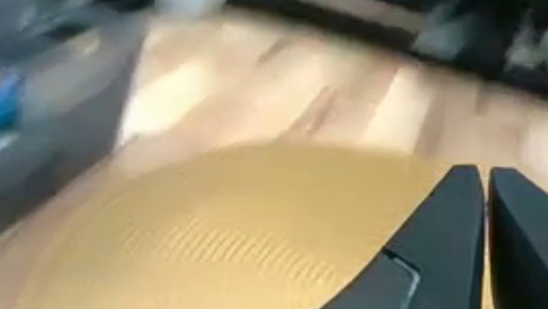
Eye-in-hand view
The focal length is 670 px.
**In this picture, how far from the camera is the point at (202, 93), in cm?**
49.0 centimeters

**Checking: how far is the point at (353, 13) from my camera right now, in cm?**
63.8 centimeters

**distance camera the point at (254, 272)
Give it in cm.**
34.7 centimeters

